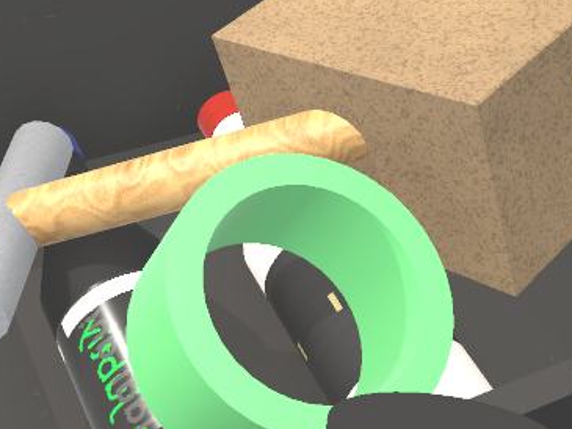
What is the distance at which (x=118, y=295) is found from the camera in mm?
444

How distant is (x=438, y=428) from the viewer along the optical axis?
257mm

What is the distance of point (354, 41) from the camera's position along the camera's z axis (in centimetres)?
40.6

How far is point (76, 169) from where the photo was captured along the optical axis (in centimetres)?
51.7

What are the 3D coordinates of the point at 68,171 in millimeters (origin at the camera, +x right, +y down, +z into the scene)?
(-101, -20, 515)

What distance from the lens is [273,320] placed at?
0.52m

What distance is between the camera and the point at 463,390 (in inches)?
16.54

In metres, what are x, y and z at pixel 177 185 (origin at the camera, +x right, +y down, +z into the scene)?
(-0.042, -0.011, 0.431)

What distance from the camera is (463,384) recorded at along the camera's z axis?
0.42 meters

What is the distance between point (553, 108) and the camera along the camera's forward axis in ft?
1.25

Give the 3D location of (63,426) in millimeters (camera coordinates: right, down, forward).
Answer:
(-94, 90, 469)

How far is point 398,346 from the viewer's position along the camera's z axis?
0.37 m
